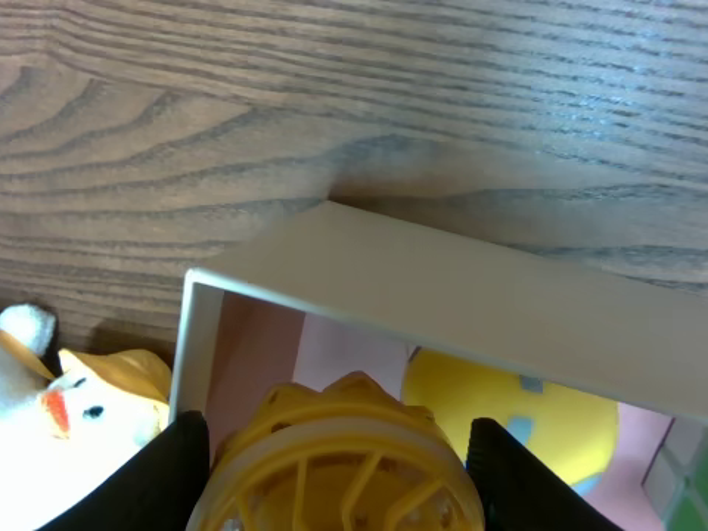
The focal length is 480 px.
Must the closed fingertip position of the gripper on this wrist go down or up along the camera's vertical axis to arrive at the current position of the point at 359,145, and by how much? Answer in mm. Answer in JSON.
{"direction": "up", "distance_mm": 75}

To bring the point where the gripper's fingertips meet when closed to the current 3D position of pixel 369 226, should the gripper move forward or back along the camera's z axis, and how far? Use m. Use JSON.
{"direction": "forward", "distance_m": 0.053}

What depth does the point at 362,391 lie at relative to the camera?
0.276 feet

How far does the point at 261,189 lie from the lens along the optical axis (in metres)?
0.17

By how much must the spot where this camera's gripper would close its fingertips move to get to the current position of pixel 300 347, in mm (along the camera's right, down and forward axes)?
(-17, -3, 84)

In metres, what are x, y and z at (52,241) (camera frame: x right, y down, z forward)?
(-0.126, -0.010, 0.197)

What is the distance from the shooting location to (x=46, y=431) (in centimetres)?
15.8

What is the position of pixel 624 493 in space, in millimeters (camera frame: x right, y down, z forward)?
(96, 81, 170)

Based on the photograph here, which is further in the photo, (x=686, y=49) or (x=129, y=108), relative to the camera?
(x=129, y=108)

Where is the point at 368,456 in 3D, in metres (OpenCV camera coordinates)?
(0.002, 0.030, 0.075)

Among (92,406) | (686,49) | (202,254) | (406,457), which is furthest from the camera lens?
(202,254)

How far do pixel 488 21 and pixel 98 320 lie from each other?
7.39 inches

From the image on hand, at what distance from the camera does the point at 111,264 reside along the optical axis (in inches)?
7.61

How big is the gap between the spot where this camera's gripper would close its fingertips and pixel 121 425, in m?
0.10

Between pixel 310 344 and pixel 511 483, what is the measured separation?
0.11m

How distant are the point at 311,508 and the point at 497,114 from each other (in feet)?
0.41

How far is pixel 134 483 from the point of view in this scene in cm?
6.5

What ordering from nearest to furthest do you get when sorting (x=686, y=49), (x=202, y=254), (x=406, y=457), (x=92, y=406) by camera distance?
(x=406, y=457) < (x=686, y=49) < (x=92, y=406) < (x=202, y=254)

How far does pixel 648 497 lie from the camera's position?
0.544 ft

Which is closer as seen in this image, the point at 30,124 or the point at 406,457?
the point at 406,457

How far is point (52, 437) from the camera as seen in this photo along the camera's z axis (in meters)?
0.16

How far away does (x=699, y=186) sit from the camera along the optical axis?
0.14 meters

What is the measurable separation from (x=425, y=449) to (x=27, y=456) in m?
0.15

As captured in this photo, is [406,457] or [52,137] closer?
[406,457]

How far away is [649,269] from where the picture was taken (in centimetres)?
15.2

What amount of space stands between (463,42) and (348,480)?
13.1 centimetres

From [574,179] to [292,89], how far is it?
0.10 m
